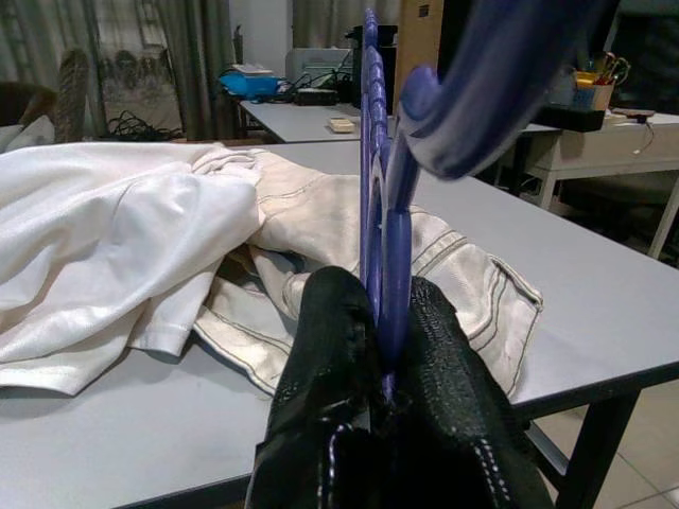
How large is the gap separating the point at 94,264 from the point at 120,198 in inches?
1.70

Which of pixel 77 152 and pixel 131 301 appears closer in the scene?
pixel 131 301

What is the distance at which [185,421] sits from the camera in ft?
0.70

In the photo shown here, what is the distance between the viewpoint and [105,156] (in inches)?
12.57

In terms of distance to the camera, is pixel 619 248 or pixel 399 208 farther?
pixel 619 248

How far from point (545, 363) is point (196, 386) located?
0.22m

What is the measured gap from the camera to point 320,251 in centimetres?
26.1

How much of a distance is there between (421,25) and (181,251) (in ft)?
3.05

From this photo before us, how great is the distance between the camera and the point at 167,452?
0.20 m

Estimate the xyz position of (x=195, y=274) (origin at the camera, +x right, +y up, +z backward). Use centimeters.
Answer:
(-9.3, -1.4, -26.2)

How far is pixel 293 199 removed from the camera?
0.33 meters

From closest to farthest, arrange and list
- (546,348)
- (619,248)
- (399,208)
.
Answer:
(399,208) → (546,348) → (619,248)

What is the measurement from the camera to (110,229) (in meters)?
0.25

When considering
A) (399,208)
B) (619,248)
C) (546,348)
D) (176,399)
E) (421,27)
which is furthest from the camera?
(421,27)

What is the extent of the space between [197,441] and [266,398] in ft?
0.13

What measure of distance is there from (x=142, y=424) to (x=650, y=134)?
1357 millimetres

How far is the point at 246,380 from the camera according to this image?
24.0 cm

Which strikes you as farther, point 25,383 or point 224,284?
point 224,284

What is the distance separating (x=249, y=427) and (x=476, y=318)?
0.12m

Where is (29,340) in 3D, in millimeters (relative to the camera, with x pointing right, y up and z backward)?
(-167, -47, -221)

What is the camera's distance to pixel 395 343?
2.76 inches

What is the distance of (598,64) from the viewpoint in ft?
3.54

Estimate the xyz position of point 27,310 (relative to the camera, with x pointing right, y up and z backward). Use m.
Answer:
(-0.180, -0.033, -0.237)
